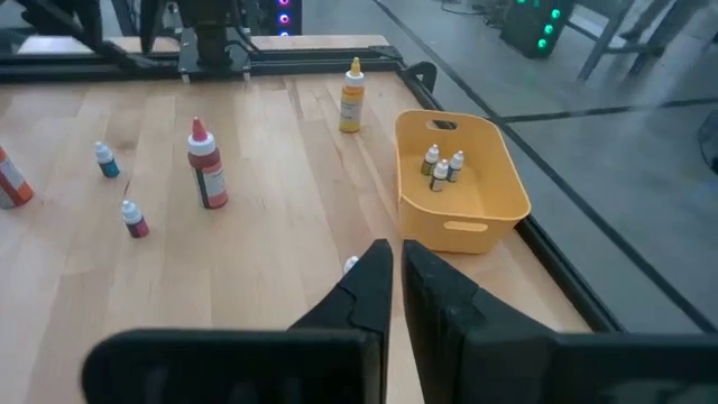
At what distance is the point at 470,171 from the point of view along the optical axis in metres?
0.548

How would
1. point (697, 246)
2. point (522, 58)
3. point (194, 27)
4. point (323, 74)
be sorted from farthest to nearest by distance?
point (522, 58)
point (697, 246)
point (323, 74)
point (194, 27)

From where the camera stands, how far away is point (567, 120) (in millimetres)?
2458

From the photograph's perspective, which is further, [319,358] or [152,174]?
[152,174]

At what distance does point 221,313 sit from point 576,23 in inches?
168.58

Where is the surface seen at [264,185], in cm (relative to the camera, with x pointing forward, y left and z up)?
(49.5, 12.1, 2.2)

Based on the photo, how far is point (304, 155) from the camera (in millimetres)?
550

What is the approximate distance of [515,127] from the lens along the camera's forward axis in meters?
2.326

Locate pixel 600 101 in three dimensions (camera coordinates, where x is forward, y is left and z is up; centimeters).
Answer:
(272.5, -186.4, 75.7)

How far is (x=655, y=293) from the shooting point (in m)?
1.452

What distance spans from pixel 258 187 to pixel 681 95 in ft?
12.424

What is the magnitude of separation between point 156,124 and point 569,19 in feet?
13.204

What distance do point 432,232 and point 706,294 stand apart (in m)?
1.759

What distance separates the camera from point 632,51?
3249mm

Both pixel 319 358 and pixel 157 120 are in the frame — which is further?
pixel 157 120

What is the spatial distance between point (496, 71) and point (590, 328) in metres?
3.011

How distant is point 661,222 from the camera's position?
5.810ft

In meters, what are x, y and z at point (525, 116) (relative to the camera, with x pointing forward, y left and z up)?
(2.450, -1.160, 0.579)

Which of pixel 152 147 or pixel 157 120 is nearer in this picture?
pixel 152 147

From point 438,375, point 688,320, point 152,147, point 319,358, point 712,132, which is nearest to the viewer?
point 319,358

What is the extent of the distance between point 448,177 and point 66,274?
18.65 inches

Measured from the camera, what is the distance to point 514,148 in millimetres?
2144

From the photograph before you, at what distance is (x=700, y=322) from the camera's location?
137.6 cm
